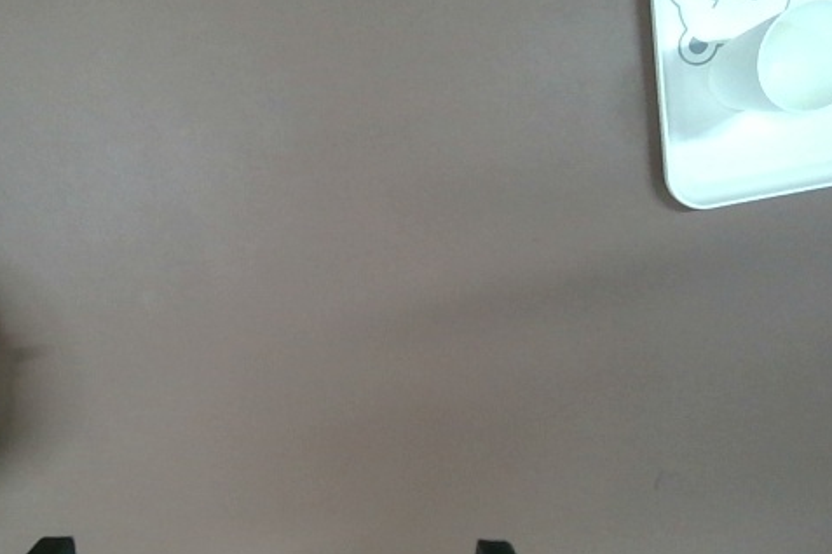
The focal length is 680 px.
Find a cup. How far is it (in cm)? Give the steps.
Pixel: (810, 56)
Edges: (770, 20), (815, 109)
Size in the image = √((815 - 770)² + (109 - 20)²) = 100 px
Actual size ≈ 7.0 cm
Distance = focal length × actual size / size in the image = 680 × 7.0 / 100 = 47.6 cm
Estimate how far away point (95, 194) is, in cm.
57.6
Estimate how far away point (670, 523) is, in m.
0.633
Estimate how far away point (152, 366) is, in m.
0.606
